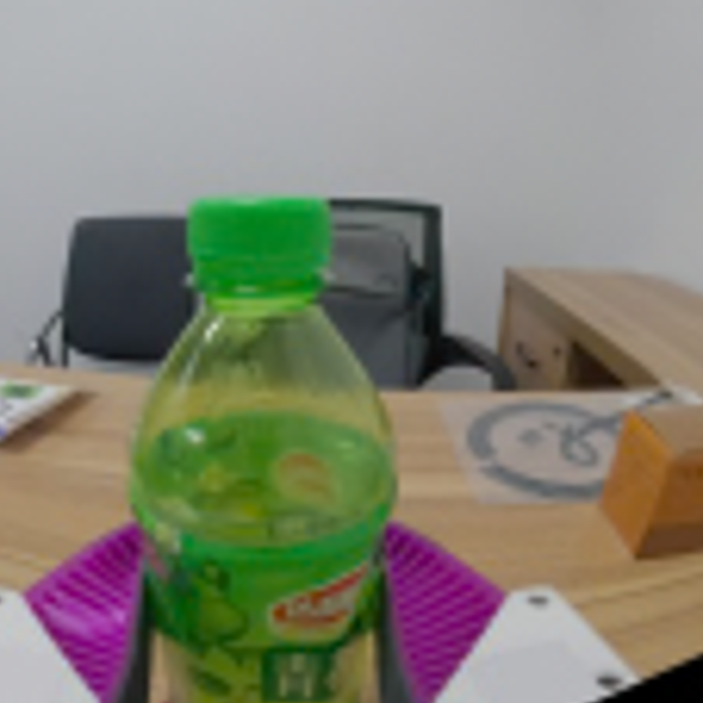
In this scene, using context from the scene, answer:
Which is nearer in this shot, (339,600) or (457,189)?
(339,600)

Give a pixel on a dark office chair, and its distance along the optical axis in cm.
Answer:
(133,283), 129.2 cm

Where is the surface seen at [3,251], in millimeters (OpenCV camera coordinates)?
(-1126, -312, 1490)

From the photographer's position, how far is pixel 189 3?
1284mm

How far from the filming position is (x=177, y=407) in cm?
9.5

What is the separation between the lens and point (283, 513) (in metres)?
0.09

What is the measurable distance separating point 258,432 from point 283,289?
1.02 inches

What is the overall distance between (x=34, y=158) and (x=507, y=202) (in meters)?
1.45

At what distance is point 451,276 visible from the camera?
1548 millimetres

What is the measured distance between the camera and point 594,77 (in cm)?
138.4

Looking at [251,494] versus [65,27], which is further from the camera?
[65,27]

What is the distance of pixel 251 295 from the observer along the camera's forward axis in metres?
0.10

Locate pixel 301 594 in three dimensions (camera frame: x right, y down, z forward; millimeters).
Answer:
(-8, 47, 98)

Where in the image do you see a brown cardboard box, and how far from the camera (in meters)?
(693, 475), 0.268 meters

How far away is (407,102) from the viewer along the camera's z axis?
55.11 inches

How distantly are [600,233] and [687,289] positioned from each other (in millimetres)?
451

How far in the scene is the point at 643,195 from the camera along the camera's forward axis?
1291mm

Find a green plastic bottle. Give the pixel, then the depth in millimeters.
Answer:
(264, 525), 92 millimeters

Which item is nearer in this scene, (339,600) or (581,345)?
(339,600)

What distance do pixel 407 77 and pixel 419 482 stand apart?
131.0cm
